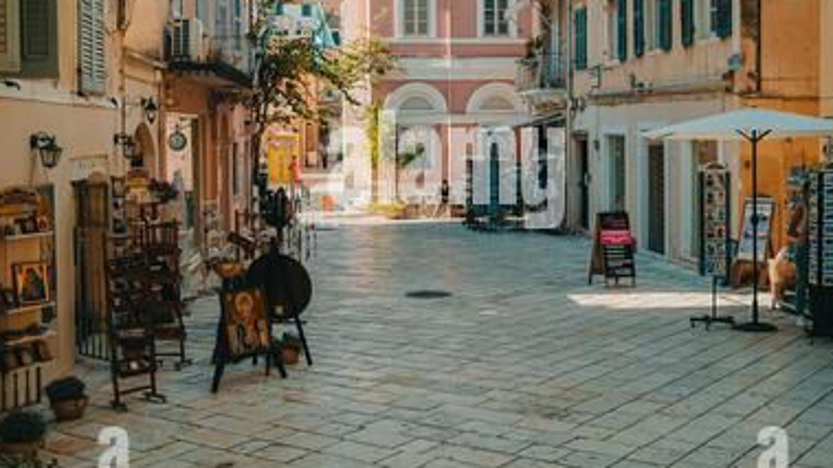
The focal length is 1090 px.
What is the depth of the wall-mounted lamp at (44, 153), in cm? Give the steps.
Edges: (35, 132), (56, 166)
Physical span ≈ 38.7 cm
Apparent span = √((56 − 35)² + (166 − 132)²) = 40 px
Depth = focal length × physical span ÷ apparent span = 1090 × 38.7 ÷ 40 = 1054.6 cm
